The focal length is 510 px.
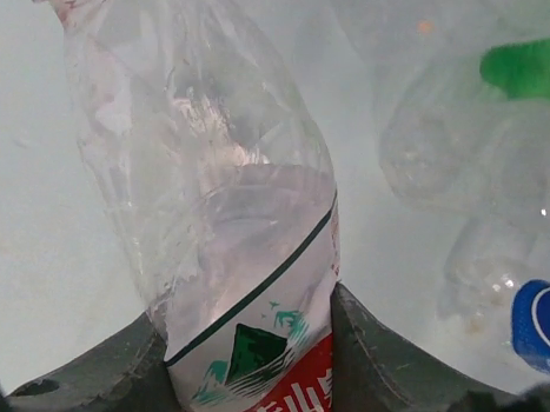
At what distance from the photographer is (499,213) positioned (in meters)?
0.328

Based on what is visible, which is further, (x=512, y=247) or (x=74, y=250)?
(x=512, y=247)

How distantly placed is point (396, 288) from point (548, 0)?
0.192m

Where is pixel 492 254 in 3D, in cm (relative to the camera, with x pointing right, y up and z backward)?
(14.1, -3.2, -33.0)

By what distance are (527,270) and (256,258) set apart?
289 millimetres

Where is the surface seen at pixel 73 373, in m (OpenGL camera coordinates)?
(-0.034, -0.028, -0.083)

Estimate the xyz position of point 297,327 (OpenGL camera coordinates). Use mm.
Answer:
(5, -28, -117)

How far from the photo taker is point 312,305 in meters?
0.119

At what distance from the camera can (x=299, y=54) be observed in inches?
10.80

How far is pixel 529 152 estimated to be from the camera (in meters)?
0.321

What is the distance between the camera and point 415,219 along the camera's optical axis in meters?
0.309

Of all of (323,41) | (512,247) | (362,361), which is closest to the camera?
(362,361)

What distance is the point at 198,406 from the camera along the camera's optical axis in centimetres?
11.3

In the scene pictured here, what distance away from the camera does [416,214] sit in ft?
1.012

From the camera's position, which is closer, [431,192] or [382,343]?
[382,343]

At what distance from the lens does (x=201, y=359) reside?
108 mm

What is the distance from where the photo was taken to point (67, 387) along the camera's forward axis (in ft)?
0.244

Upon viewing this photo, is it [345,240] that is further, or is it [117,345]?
[345,240]

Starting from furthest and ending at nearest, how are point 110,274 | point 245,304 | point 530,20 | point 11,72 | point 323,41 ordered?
point 530,20, point 323,41, point 110,274, point 11,72, point 245,304

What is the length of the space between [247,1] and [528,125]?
189mm

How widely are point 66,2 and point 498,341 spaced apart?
333 mm

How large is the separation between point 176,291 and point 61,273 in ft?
0.526

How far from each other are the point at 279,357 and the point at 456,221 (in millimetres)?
233
